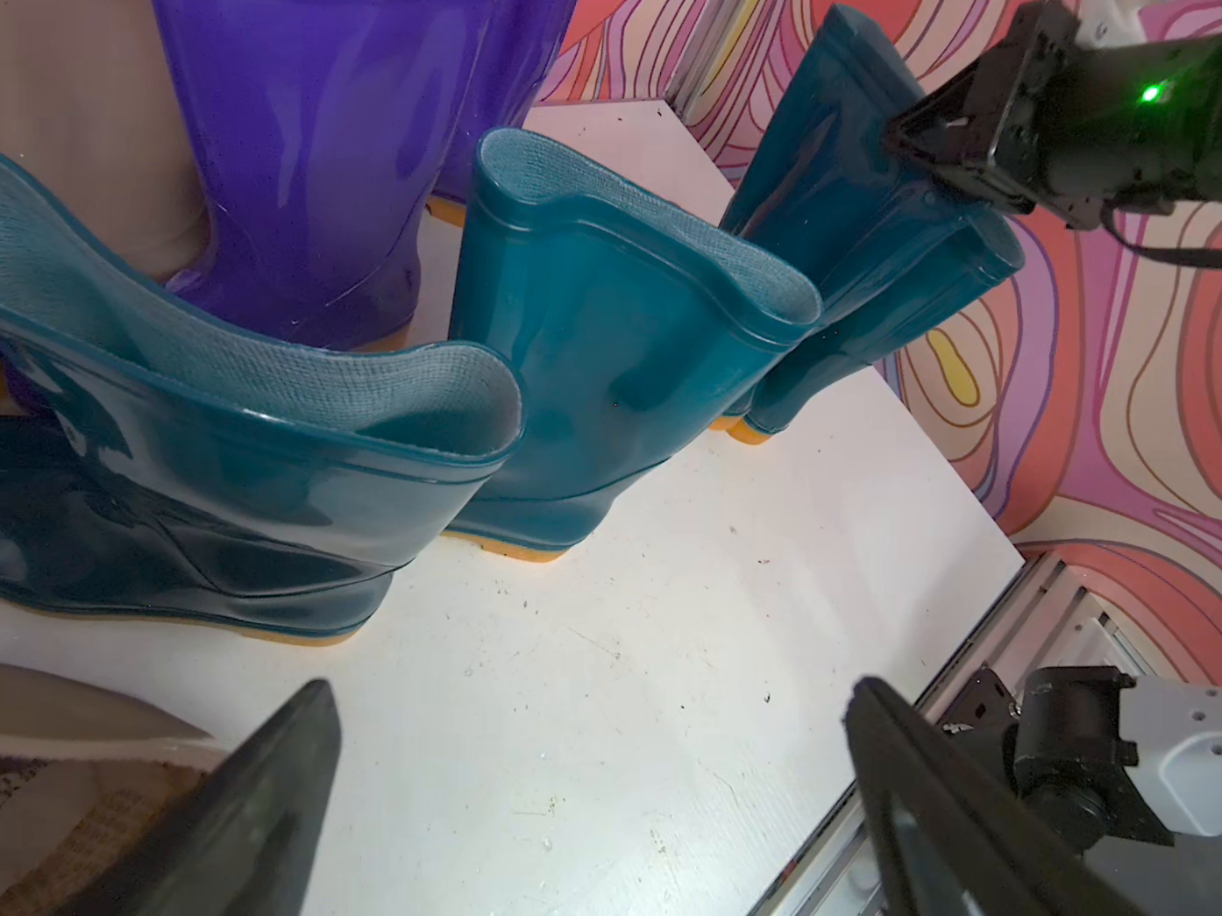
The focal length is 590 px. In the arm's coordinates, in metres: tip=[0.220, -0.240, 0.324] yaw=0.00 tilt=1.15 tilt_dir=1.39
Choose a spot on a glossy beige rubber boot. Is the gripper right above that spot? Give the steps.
Glossy beige rubber boot: at (31, 23)
Spot straight below the gripper: (378, 815)
Offset right in the image: about -0.241 m
Offset up in the image: about 0.281 m
Image right, in the arm's axes = (cos(yaw), sin(yaw)) = (cos(0.00), sin(0.00)) = (1.000, 0.000)
Image up, in the arm's axes = (-sin(yaw), cos(yaw)) = (0.000, 1.000)
Move = offset right * image right + offset up * image up = -0.241 * (1.000, 0.000) + 0.281 * (0.000, 1.000) = (-0.241, 0.281) m
Goal = tip + move = (0.220, -0.240) + (-0.241, 0.281) = (-0.021, 0.041) m
Distance to move = sqrt((-0.241)^2 + 0.281^2) = 0.370 m
Lined up (within 0.02 m)? 0.370 >= 0.02, so no
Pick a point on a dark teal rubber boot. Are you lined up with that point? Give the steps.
Dark teal rubber boot: at (638, 315)
Spot straight below the gripper: (378, 815)
Offset right in the image: about 0.053 m
Offset up in the image: about 0.165 m
Image right, in the arm's axes = (cos(yaw), sin(yaw)) = (cos(0.00), sin(0.00)) = (1.000, 0.000)
Image up, in the arm's axes = (-sin(yaw), cos(yaw)) = (0.000, 1.000)
Move = offset right * image right + offset up * image up = 0.053 * (1.000, 0.000) + 0.165 * (0.000, 1.000) = (0.053, 0.165) m
Goal = tip + move = (0.220, -0.240) + (0.053, 0.165) = (0.273, -0.075) m
Distance to move = sqrt(0.053^2 + 0.165^2) = 0.173 m
Lined up (within 0.02 m)? 0.173 >= 0.02, so no
